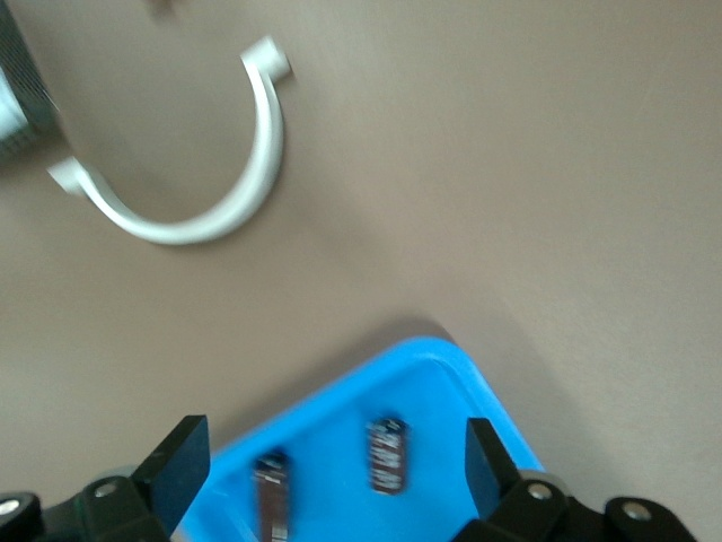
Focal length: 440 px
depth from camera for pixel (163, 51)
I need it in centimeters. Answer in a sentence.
It's about 33.5 cm away.
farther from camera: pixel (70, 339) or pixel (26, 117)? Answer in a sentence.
The farther one is pixel (70, 339).
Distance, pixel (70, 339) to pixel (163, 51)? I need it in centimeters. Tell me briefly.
Best guess: 25.1 cm.
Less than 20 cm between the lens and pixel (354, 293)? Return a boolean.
False
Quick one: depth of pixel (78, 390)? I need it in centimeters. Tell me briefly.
Roughly 37.7 cm.
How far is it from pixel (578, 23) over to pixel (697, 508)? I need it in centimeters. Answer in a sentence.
The distance is about 34.9 cm.
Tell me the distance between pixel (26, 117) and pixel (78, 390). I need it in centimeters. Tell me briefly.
Just about 22.3 cm.
